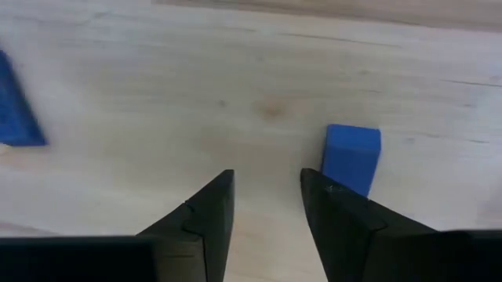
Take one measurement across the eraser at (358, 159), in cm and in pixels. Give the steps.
Real span ≈ 2.0 cm
Edges: (323, 154), (377, 163)
Span in the image = √((377 - 323)² + (163 - 154)²) = 55 px
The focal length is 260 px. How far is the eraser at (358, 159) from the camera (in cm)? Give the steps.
Distance from the camera = focal length × real span / span in the image = 260 × 2.0 / 55 = 9.5 cm
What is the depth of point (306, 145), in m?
0.104
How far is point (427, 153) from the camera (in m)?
0.096
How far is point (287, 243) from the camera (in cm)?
12.8
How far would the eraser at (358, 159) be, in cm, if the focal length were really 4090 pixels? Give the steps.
Distance from the camera = focal length × real span / span in the image = 4090 × 2.0 / 55 = 148.7 cm
